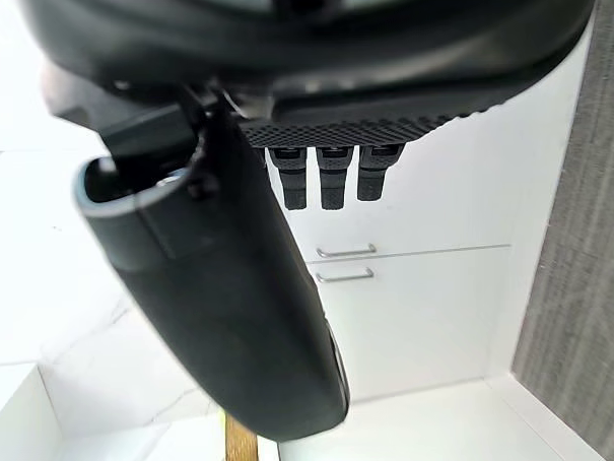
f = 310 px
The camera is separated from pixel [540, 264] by 80.6 cm.
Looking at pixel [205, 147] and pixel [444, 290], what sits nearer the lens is pixel [205, 147].
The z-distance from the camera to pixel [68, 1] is 3.9 cm.
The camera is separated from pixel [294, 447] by 66.7 cm.
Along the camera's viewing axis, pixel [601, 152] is 63.4 cm out.
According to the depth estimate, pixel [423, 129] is 7.4 cm from the camera.
